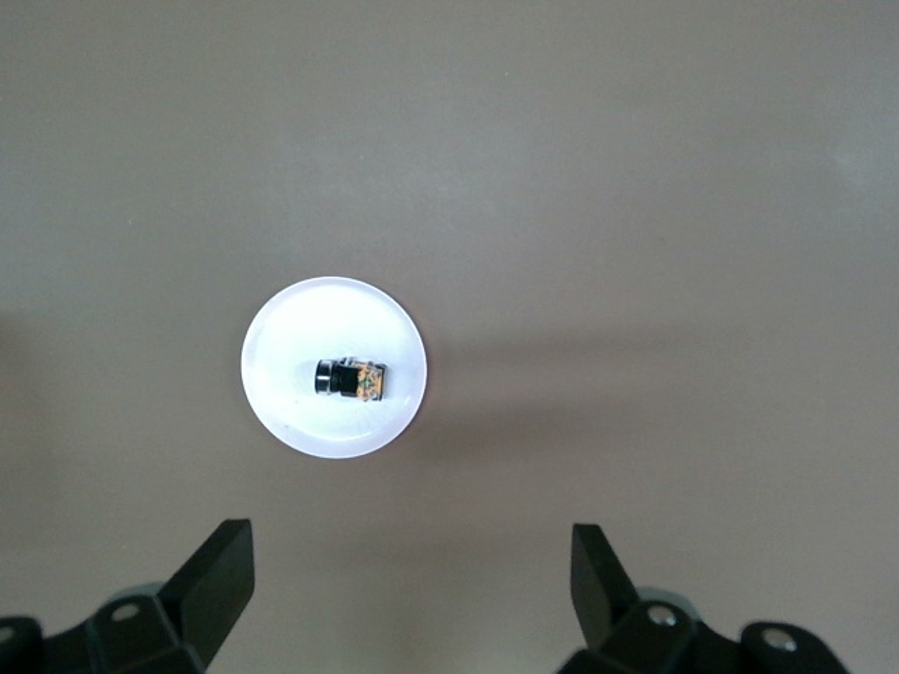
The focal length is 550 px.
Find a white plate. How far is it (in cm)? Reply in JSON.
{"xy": [329, 316], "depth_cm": 55.0}
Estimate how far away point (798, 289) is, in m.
0.548
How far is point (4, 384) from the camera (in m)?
0.564
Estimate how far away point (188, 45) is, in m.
0.516
